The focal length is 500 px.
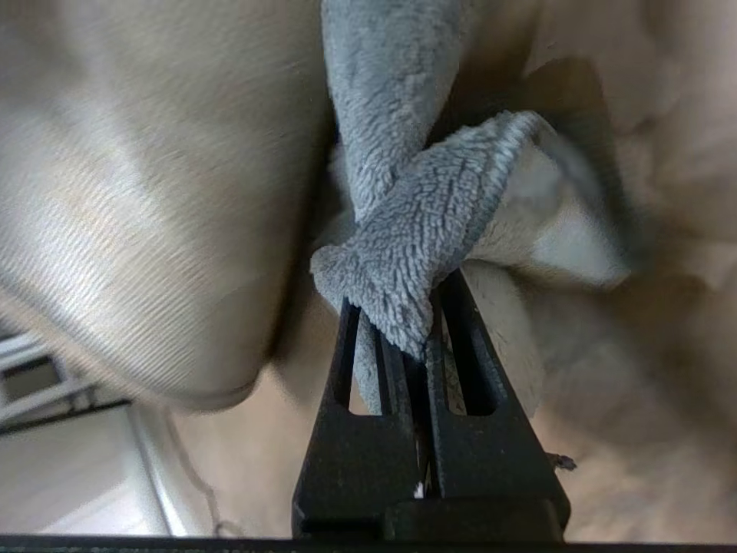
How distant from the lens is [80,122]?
0.20 meters

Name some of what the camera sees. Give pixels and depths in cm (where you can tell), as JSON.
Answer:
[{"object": "raised backing", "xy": [100, 193], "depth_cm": 22.5}, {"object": "cloth", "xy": [422, 223]}]

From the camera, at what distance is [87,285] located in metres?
0.27

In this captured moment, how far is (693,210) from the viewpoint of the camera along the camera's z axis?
13.5 cm

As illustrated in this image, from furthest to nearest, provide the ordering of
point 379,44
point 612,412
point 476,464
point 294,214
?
point 294,214, point 612,412, point 379,44, point 476,464

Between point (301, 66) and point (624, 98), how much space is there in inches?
4.11

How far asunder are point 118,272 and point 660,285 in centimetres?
24.2

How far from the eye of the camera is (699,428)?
162mm

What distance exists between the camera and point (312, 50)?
172mm

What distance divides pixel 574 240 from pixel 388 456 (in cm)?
8.3

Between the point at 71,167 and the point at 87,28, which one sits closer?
the point at 87,28

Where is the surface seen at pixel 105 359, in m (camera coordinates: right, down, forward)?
(-0.164, 0.052, 0.308)

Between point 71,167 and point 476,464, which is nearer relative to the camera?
point 476,464

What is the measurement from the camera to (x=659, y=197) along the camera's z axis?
0.460ft

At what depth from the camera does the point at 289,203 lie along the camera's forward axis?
0.777ft

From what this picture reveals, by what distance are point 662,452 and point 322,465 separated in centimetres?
15.3

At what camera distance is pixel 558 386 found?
198mm

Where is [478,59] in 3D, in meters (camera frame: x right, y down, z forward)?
(0.037, -0.072, 0.167)
